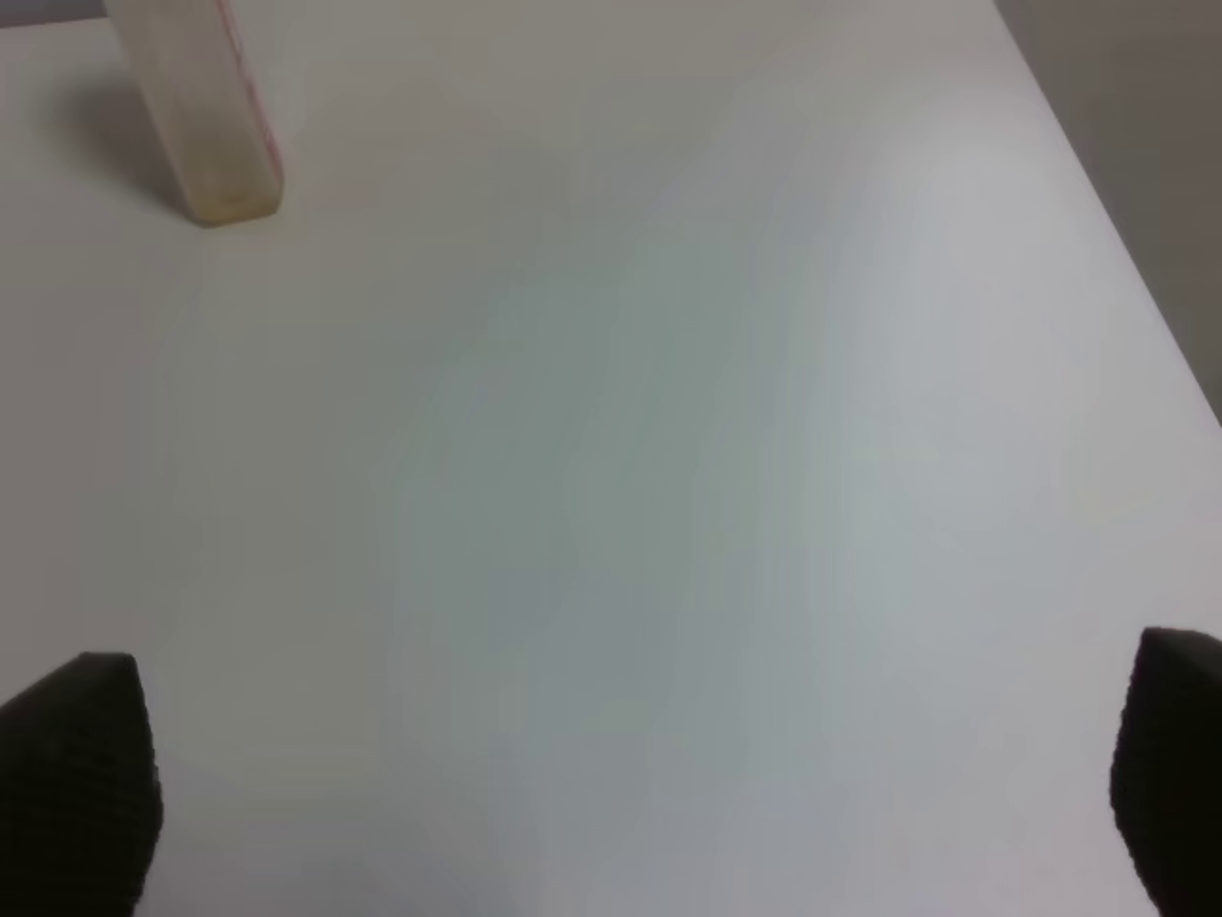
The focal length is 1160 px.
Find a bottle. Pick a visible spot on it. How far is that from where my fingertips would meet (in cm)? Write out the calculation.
Where the fingertips would meet: pixel (639, 749), depth: about 12.0 cm
Bottle: pixel (201, 115), depth: about 45.9 cm
Forward = object depth - fingertip depth = 45.9 - 12.0 = 33.9 cm
Right of the fingertips: about -16.4 cm
Down from the fingertips: about -16.4 cm
Total distance = sqrt(forward^2 + right^2 + down^2) = sqrt(33.9^2 + (-16.4)^2 + (-16.4)^2) = 41.1 cm
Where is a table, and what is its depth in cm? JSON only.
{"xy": [667, 476], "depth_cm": 42.0}
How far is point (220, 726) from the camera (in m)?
0.35
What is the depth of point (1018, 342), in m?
0.47
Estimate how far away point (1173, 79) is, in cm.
69.7
